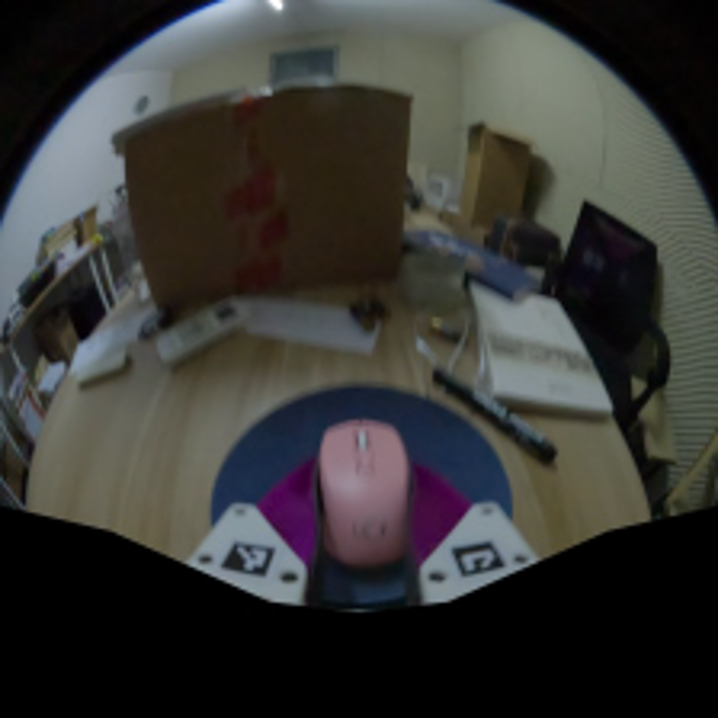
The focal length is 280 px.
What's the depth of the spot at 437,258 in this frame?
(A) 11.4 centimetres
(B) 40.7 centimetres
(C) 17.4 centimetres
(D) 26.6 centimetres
B
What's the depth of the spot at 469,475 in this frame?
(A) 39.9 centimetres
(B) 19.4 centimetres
B
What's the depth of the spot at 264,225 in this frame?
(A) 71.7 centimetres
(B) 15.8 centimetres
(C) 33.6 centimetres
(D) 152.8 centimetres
C
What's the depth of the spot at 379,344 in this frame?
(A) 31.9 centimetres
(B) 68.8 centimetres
A
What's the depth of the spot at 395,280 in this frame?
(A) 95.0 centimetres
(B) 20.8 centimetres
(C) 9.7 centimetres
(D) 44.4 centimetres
D
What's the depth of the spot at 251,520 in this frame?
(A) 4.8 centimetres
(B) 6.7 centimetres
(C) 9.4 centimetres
C
